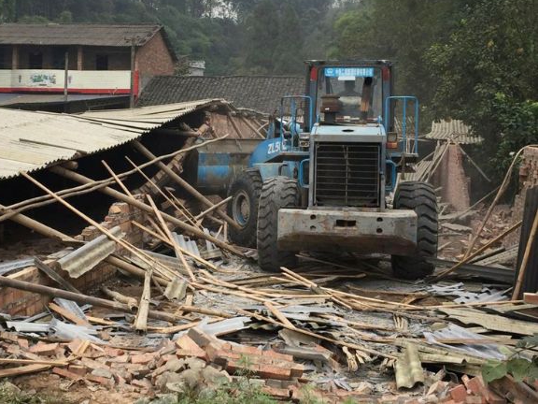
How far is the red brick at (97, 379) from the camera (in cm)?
592.6
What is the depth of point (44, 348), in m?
6.40
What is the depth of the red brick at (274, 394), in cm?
553.9
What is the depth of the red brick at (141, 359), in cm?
635.2
